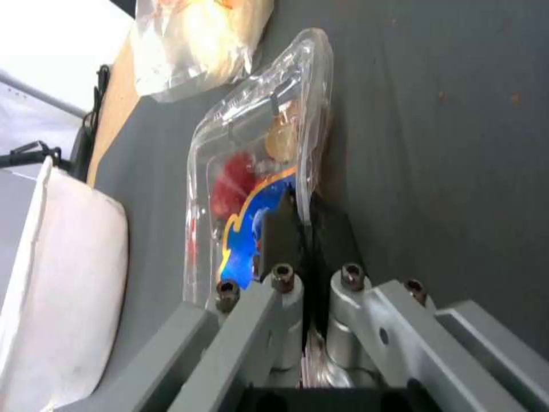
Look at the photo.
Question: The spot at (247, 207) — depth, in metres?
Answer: 0.155

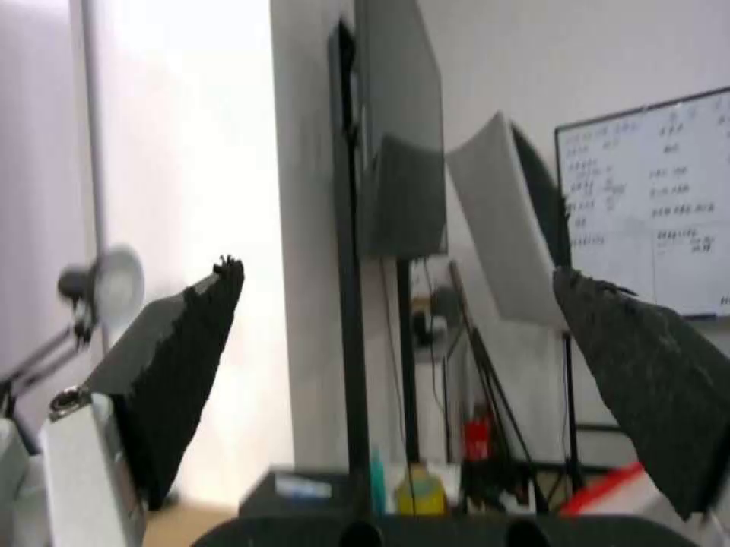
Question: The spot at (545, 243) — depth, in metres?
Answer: 1.522

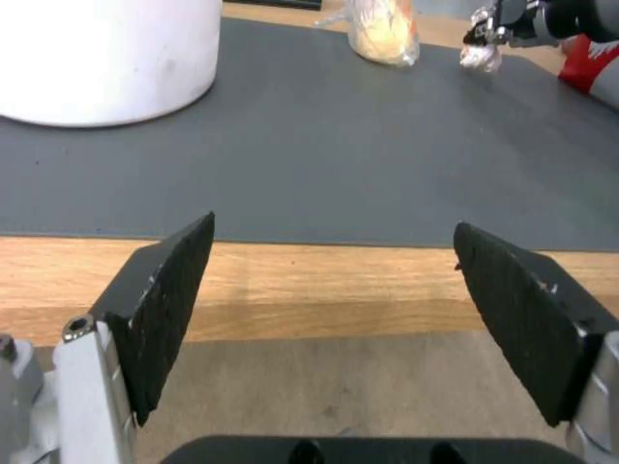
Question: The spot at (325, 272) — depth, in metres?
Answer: 0.163

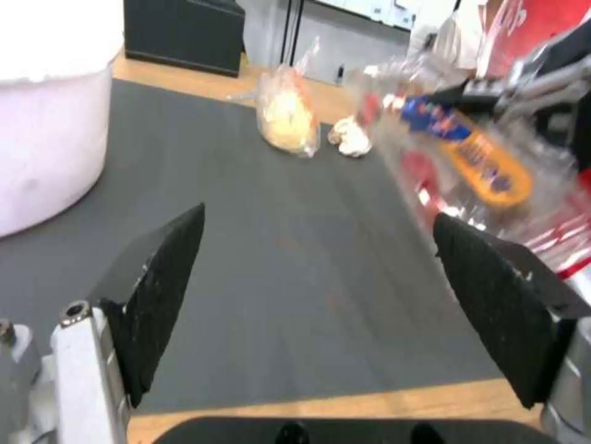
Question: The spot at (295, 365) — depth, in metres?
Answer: 0.197

